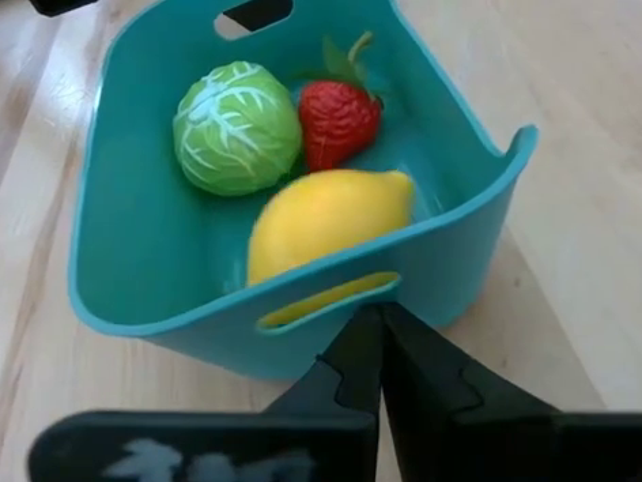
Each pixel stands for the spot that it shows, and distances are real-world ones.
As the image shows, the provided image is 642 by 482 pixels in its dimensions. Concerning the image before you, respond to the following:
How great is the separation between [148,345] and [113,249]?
0.056m

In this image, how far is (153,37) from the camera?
0.175m

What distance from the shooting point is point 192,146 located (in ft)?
0.515

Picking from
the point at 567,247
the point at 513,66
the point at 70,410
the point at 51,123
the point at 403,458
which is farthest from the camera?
the point at 51,123

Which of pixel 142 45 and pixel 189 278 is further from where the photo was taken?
pixel 142 45

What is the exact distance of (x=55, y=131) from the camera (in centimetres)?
27.1

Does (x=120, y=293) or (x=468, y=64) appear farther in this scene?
(x=468, y=64)

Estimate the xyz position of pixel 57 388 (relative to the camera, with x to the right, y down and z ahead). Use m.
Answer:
(-0.097, 0.055, 0.164)

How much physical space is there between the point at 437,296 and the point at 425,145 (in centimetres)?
6.7

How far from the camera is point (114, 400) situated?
154 mm

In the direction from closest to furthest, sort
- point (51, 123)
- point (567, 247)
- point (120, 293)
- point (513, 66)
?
point (120, 293) → point (567, 247) → point (513, 66) → point (51, 123)

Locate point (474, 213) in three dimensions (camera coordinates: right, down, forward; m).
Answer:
(0.029, -0.005, 0.083)

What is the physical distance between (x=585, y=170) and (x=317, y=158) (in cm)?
9.3

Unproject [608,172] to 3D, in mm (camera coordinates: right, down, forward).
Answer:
(97, -23, 144)

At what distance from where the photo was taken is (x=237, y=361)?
11.1 centimetres

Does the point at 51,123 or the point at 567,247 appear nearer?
the point at 567,247

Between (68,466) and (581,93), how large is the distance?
193 mm

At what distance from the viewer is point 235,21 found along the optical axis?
18.9cm

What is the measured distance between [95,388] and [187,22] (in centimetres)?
14.5

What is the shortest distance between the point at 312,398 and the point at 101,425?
1.24 inches

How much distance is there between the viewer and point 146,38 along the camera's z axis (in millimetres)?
174

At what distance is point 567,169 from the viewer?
15.0cm

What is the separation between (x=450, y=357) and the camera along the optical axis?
74 millimetres
